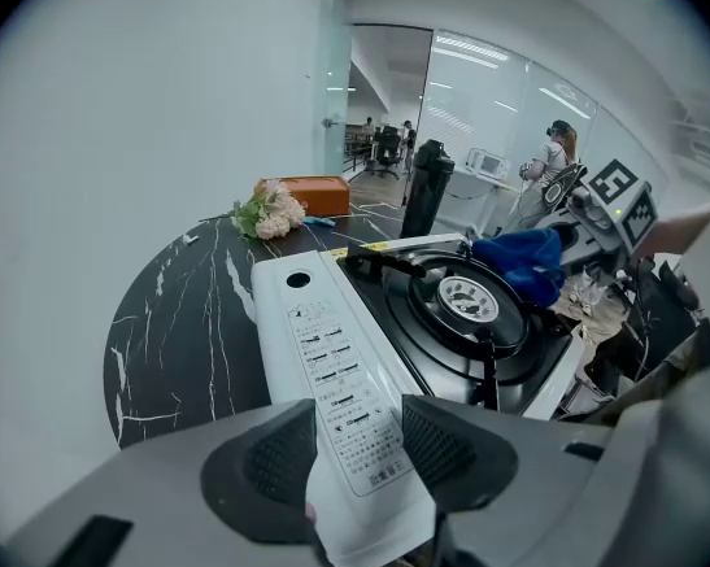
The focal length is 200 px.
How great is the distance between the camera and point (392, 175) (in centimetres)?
443.3

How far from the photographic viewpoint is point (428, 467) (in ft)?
0.19

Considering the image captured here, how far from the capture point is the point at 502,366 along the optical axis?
0.13 meters

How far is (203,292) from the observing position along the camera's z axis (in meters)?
0.27

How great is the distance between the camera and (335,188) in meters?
0.50

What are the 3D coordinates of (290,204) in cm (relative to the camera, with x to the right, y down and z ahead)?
(-14.5, -17.9, 41.7)

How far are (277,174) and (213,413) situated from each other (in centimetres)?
148.0

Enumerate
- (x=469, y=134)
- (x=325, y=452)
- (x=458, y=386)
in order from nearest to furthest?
(x=325, y=452) → (x=458, y=386) → (x=469, y=134)

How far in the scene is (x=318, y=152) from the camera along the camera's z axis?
1.80m

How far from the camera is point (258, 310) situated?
0.512ft

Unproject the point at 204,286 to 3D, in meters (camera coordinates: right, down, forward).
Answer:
(-0.254, 0.001, 0.285)

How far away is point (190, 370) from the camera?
0.18 meters

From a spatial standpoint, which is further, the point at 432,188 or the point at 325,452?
the point at 432,188

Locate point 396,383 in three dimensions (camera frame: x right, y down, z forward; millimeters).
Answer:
(27, 64, 114)

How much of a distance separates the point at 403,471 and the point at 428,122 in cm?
286.0

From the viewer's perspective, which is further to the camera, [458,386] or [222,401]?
[222,401]

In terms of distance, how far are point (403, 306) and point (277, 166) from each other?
4.819 feet

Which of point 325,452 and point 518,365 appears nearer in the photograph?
point 325,452

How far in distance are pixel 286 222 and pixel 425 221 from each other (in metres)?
0.31

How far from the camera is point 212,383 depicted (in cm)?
17.1

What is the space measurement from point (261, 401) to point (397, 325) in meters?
0.15

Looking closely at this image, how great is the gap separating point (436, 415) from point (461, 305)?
0.15 metres

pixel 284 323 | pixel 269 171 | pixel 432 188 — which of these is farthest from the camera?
pixel 269 171
